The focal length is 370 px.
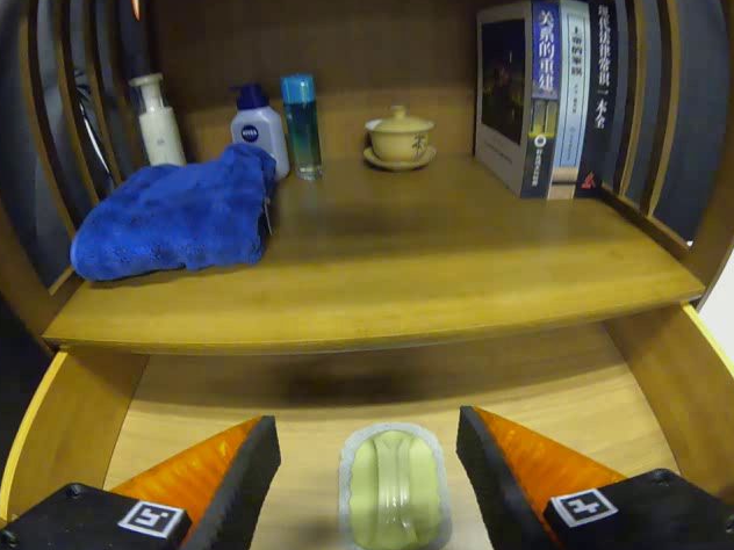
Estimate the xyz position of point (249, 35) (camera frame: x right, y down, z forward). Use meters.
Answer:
(-0.158, -0.363, 0.378)

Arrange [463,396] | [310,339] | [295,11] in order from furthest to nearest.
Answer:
1. [295,11]
2. [463,396]
3. [310,339]

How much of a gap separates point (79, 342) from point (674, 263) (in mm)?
486

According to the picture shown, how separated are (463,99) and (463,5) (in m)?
0.162

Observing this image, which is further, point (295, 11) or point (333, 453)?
point (295, 11)

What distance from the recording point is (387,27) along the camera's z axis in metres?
0.380

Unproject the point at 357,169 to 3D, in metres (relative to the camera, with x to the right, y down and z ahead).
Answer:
(-0.012, -0.152, 0.456)

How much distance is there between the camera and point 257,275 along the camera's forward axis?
275mm

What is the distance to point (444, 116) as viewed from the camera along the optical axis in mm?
463

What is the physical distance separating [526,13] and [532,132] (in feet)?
0.470

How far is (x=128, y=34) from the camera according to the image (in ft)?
1.013

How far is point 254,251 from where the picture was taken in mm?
279

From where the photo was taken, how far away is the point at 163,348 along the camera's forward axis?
0.217 meters

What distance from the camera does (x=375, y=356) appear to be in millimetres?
340

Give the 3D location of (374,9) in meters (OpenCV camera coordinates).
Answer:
(0.011, -0.391, 0.363)

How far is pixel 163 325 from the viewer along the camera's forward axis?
0.752 ft

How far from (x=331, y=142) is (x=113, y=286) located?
0.356 metres

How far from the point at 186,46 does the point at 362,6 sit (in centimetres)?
25.2

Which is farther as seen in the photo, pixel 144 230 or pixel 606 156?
pixel 606 156

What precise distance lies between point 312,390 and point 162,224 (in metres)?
0.203

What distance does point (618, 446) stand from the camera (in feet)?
0.732

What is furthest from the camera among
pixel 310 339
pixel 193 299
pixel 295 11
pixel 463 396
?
pixel 295 11
